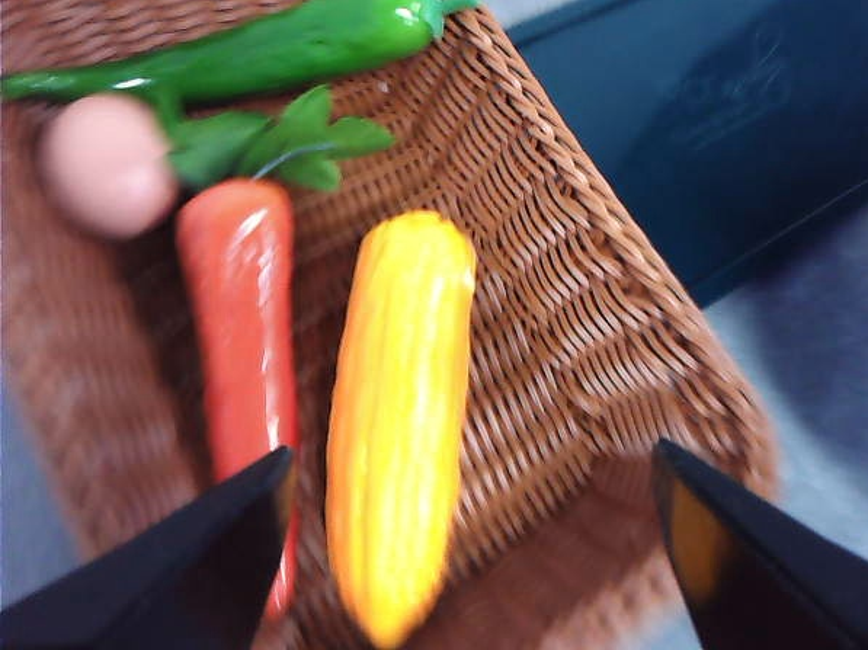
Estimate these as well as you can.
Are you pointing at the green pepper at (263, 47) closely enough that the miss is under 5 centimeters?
No
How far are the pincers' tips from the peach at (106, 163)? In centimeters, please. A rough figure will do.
19 centimeters
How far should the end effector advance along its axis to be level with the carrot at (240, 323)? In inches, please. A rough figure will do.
4 inches
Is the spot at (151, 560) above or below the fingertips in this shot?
Below
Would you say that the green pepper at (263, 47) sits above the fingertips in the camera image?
Yes
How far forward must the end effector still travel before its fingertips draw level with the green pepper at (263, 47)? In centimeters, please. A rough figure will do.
17 centimeters
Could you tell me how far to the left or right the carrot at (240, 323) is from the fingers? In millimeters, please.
Left by 81 millimeters
